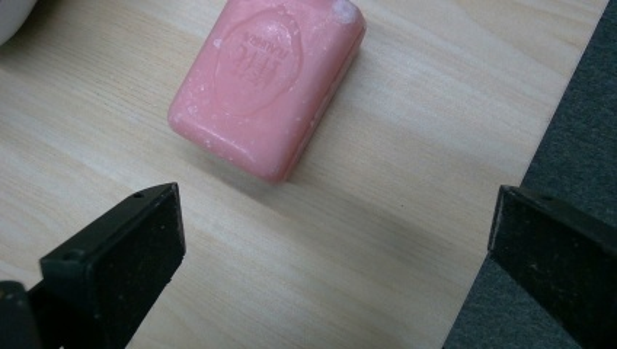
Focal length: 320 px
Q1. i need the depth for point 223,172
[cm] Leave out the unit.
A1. 14.7

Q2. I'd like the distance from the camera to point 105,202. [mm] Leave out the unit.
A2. 154

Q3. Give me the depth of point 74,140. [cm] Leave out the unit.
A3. 15.8

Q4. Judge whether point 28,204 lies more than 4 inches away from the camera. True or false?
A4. true

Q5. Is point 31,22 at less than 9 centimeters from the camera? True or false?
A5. false

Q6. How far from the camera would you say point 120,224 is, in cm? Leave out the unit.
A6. 6.8

